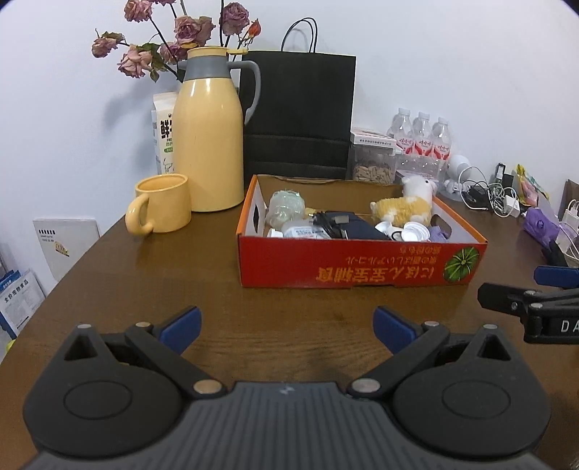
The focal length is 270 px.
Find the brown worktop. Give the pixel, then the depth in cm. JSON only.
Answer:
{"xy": [180, 289], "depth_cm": 30.6}

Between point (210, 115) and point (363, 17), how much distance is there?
0.501m

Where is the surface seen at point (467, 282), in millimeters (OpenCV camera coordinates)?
(257, 59, 322)

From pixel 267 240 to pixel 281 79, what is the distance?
0.428 m

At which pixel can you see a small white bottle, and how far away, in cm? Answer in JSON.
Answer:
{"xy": [300, 229], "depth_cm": 35.2}

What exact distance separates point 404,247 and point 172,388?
282 millimetres

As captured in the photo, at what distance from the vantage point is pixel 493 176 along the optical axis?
70.5cm

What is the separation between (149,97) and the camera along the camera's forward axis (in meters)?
0.608

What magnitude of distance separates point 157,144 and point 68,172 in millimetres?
523

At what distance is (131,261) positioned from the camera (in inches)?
13.62

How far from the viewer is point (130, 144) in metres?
0.672

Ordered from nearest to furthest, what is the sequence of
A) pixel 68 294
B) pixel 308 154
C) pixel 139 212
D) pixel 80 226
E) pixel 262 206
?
pixel 68 294 → pixel 139 212 → pixel 262 206 → pixel 308 154 → pixel 80 226

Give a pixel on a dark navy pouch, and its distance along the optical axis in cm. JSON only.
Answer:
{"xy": [358, 225], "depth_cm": 38.0}

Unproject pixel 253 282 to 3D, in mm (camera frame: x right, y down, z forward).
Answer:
(-40, 47, 307)

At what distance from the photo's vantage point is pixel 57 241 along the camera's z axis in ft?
2.701

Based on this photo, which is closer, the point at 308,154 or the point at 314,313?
the point at 314,313

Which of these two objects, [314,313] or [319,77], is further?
[319,77]

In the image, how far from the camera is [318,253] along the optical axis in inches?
11.29

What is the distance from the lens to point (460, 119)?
62.5 cm

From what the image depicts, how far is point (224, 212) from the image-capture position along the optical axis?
49.8 cm
